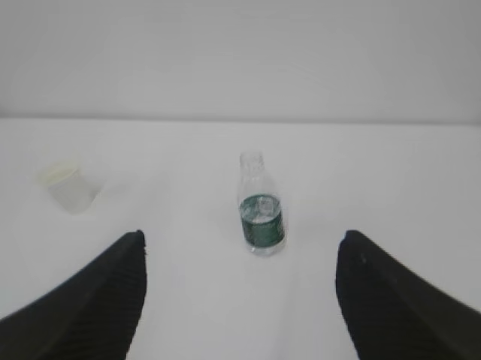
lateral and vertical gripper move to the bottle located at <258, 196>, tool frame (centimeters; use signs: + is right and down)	[3.1, 16.1]
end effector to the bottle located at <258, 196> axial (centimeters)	31.8
